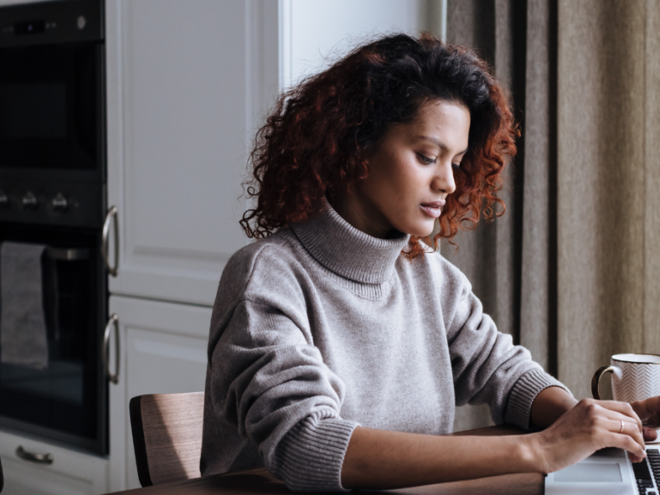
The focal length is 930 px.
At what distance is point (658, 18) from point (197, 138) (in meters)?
1.04

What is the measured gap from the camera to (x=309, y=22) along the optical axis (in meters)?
1.98

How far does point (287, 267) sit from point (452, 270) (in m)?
0.34

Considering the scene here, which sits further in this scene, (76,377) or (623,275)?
(76,377)

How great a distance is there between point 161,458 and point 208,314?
796mm

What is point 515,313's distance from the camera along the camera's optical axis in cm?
220

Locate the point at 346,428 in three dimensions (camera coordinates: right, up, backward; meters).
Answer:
(0.02, -0.20, -1.02)

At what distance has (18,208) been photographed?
257cm

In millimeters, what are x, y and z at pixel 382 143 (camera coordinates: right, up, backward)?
(71, 142, -1263)

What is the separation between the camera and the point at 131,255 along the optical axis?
232cm

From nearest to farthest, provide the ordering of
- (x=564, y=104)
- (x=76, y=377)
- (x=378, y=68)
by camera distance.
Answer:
1. (x=378, y=68)
2. (x=564, y=104)
3. (x=76, y=377)

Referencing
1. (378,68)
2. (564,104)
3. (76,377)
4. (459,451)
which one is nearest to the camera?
(459,451)

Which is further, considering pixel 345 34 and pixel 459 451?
pixel 345 34

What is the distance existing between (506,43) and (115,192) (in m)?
1.02

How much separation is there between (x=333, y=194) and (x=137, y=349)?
1.15 metres

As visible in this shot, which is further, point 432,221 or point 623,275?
point 623,275

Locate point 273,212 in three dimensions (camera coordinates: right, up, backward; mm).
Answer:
(-79, 49, -1306)

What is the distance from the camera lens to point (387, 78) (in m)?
1.26

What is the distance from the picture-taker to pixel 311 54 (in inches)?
78.2

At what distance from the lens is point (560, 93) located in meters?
2.01

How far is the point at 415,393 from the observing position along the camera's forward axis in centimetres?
131

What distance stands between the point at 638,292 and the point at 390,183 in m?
0.94

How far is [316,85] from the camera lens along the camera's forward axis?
131 centimetres
